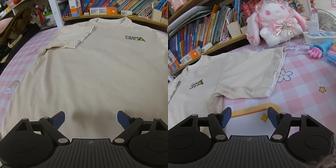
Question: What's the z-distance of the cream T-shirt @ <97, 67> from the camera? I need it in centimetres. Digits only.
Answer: 23.0

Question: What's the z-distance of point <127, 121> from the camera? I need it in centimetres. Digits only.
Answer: 10.0

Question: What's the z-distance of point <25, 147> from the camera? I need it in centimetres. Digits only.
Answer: 4.5

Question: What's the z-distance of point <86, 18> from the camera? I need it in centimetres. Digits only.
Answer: 48.2

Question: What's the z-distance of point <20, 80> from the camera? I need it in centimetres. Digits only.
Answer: 27.5

